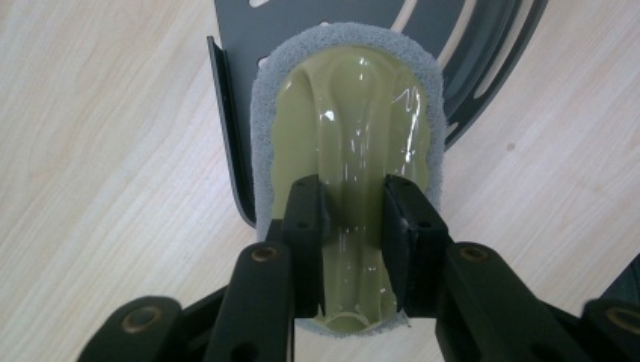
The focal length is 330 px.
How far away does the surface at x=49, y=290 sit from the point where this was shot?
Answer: 0.244 metres
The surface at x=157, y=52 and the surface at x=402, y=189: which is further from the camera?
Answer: The surface at x=157, y=52
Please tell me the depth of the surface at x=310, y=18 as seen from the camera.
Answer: 0.223 metres
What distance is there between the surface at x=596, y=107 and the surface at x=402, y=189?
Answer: 0.251 metres
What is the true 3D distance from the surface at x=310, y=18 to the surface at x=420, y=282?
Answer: 0.201 metres
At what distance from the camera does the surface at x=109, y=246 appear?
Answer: 0.241 metres
